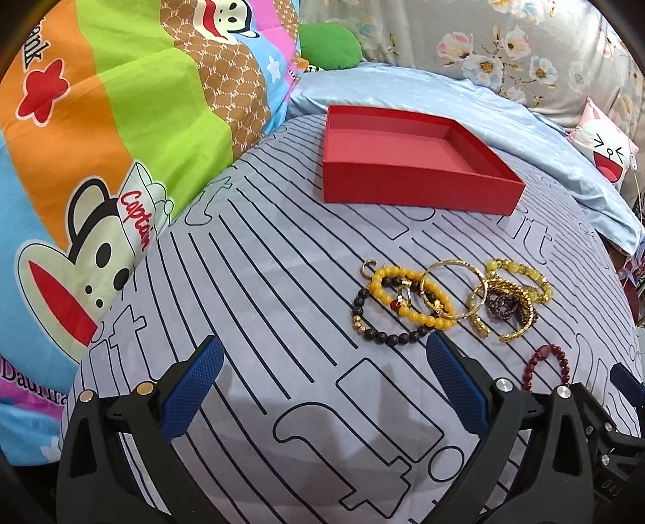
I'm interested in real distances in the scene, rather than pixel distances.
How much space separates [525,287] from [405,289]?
0.419ft

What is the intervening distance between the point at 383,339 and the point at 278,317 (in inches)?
2.99

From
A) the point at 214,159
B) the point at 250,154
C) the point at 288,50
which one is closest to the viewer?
the point at 214,159

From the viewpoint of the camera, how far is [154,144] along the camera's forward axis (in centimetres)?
23.4

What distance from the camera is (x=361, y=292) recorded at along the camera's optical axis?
183 millimetres

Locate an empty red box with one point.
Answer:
(419, 161)

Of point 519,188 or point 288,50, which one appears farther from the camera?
point 288,50

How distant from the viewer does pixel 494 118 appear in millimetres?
487

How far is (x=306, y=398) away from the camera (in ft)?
0.45

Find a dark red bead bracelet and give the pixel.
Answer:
(546, 364)

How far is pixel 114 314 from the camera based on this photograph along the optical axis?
0.17m

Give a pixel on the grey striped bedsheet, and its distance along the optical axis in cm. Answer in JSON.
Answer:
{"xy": [282, 282], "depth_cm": 19.5}

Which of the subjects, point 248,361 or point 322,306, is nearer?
point 248,361

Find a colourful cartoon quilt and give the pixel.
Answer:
(100, 141)

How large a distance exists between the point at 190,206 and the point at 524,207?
0.45m

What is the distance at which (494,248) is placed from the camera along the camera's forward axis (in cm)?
21.5

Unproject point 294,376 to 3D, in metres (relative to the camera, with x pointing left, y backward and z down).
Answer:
(0.018, -0.147, 0.074)

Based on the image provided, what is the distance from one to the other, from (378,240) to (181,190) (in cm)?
24.3

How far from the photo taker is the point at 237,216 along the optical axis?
245 mm

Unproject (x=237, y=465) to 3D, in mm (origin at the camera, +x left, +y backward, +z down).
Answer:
(51, -105, 122)

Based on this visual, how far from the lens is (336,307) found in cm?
18.0
